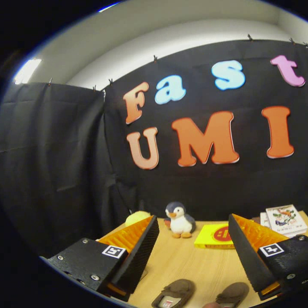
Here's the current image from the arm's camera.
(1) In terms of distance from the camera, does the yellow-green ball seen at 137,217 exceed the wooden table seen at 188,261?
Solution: yes
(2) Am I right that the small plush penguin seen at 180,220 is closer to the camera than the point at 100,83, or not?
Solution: yes
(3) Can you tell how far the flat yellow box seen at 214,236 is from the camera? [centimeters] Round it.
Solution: 45 cm
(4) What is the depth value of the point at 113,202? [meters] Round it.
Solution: 1.19 m
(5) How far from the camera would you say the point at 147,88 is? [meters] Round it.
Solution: 0.95 m
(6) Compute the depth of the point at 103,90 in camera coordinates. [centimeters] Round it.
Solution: 132 cm
